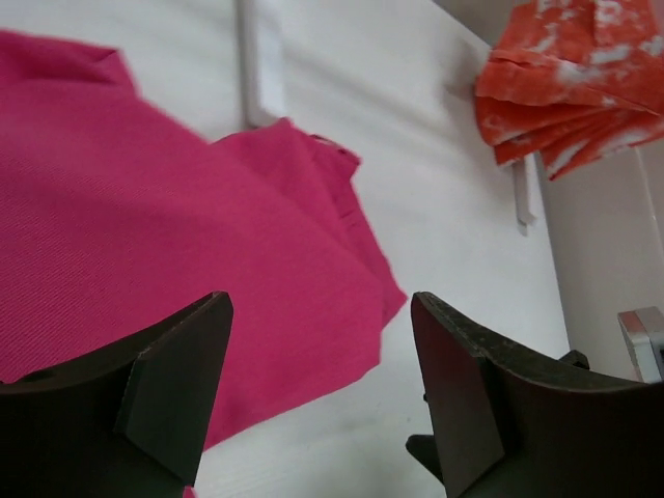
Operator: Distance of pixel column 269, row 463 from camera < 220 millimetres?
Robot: No.
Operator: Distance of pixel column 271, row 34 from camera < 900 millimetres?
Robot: Yes.
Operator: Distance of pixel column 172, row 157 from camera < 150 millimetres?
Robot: No.
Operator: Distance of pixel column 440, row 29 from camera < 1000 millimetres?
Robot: Yes.
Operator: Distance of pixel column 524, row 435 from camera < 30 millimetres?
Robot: No.
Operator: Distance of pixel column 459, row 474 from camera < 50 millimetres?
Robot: No.
